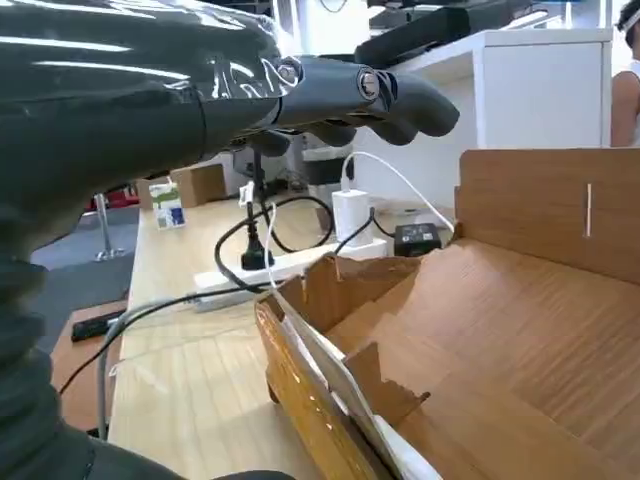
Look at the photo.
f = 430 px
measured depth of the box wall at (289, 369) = 194 millimeters
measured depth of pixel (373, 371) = 159 millimeters
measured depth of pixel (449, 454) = 141 millimeters
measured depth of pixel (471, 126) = 608 millimeters
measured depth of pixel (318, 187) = 663 millimeters
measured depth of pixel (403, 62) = 528 millimeters
